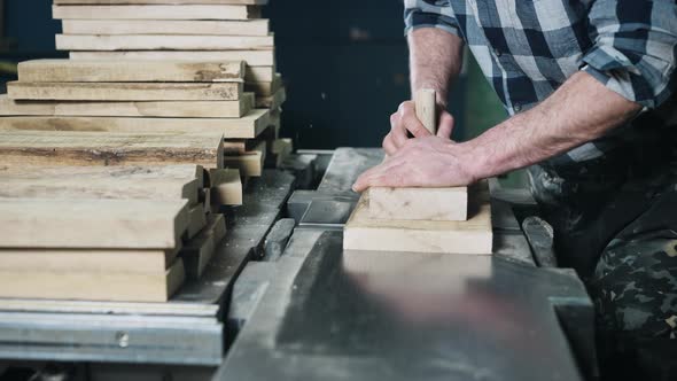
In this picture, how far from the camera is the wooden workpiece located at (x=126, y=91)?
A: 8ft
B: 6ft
B
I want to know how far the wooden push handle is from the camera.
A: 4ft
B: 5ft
B
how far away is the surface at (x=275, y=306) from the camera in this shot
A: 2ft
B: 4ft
B
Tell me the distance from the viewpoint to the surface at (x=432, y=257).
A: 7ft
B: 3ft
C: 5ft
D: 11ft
C
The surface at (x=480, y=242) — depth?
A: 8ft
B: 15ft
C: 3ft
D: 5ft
D
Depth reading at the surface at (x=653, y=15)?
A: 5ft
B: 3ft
A
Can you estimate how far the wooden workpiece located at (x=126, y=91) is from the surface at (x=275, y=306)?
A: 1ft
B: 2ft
B
